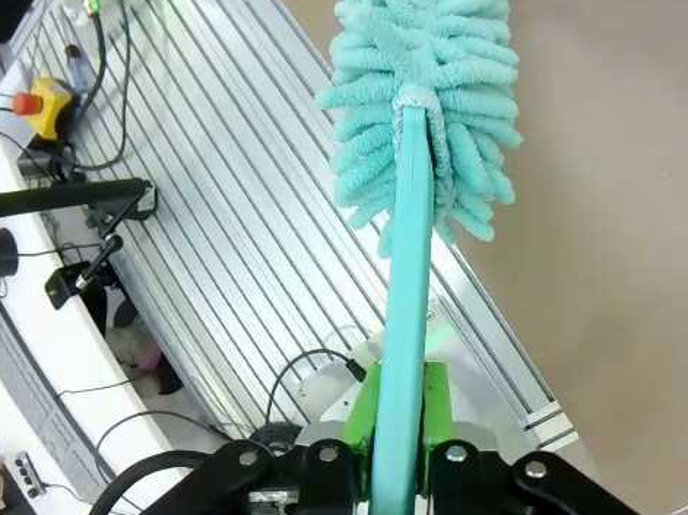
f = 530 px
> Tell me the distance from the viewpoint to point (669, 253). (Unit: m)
0.354m
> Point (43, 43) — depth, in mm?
725mm
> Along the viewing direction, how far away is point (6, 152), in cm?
73.7cm
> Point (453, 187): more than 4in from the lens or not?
yes
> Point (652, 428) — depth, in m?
0.386m
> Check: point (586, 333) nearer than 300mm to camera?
no
